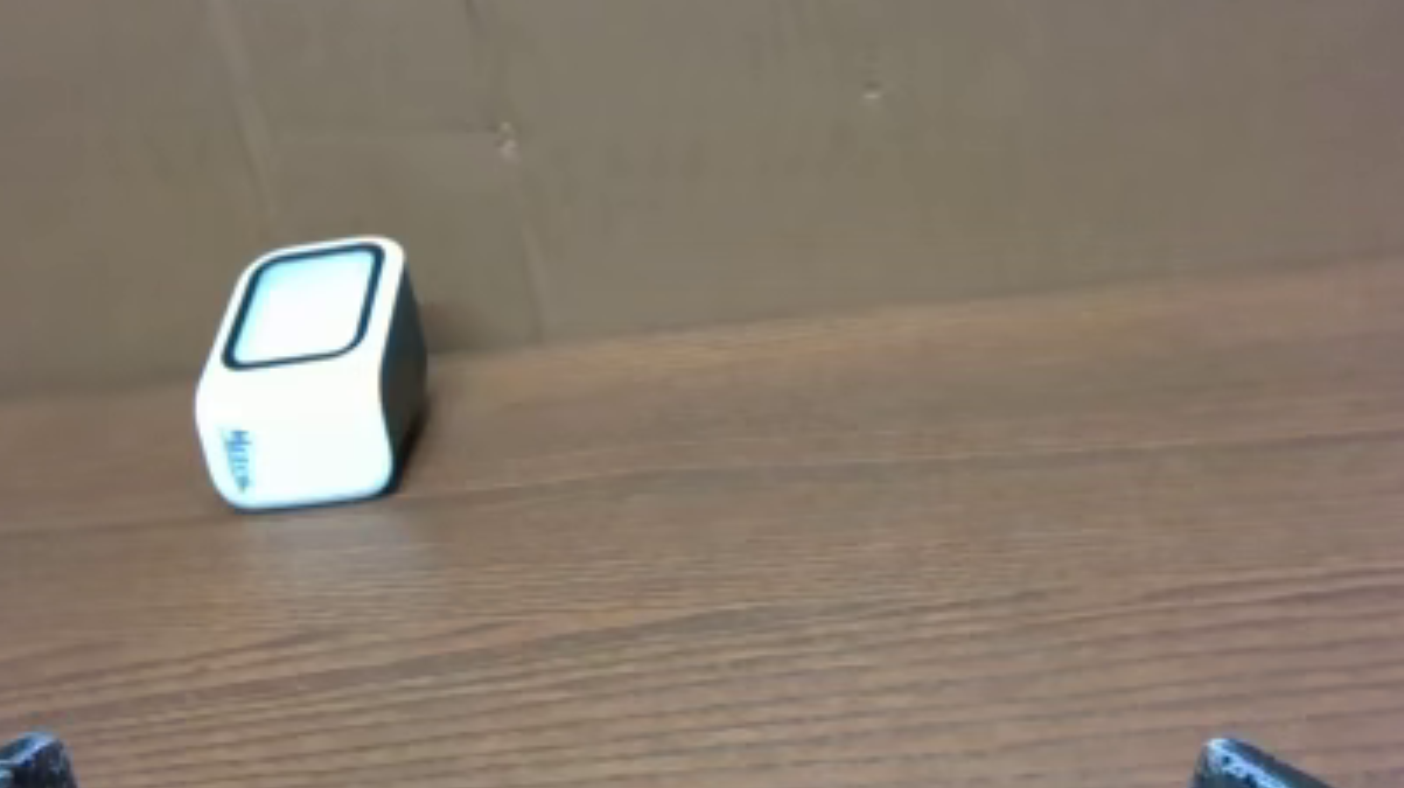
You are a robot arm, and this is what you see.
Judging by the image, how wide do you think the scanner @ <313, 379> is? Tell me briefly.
About 10.7 cm.

